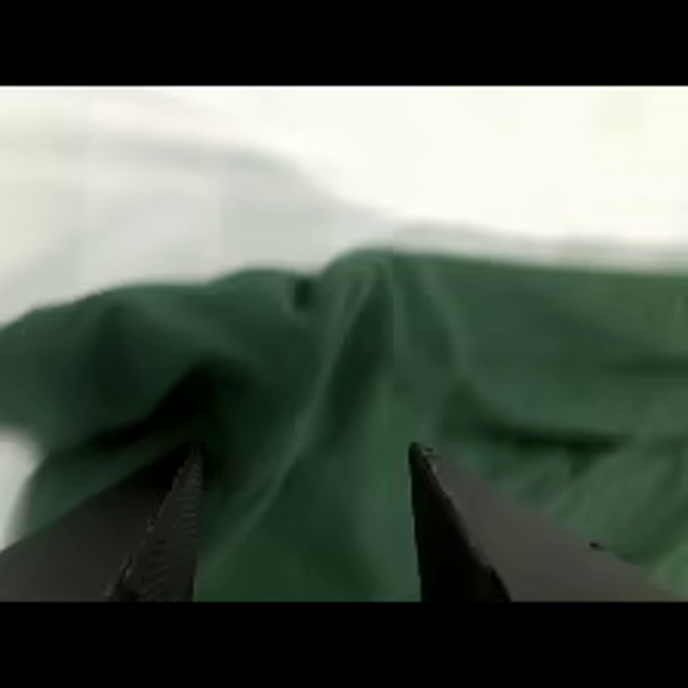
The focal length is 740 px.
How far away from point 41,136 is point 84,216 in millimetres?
22

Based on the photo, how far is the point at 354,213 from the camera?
0.810 ft

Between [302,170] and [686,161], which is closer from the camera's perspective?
[302,170]

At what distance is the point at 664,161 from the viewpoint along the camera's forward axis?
336 millimetres

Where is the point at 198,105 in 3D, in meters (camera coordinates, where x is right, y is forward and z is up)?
(-0.035, 0.209, 0.071)

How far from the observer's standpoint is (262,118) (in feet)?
0.723

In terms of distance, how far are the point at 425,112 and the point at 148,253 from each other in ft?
0.361

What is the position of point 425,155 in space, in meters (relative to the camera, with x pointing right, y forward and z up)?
(0.037, 0.258, 0.070)

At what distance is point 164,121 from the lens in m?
0.204

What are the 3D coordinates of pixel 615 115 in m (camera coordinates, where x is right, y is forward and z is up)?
(0.124, 0.309, 0.101)

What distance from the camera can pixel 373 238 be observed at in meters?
0.254

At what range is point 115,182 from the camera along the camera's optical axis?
0.200 meters

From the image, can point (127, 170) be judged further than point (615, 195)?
No

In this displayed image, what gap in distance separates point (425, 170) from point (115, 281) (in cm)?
11.7

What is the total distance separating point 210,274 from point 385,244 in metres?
0.068

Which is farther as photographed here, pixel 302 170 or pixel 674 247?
pixel 674 247

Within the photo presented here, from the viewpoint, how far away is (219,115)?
0.697 ft

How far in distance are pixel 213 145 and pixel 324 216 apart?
0.045m

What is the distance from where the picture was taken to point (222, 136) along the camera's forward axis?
0.214 metres

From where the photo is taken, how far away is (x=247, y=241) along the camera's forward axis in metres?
0.227

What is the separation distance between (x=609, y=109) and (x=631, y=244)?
0.065m
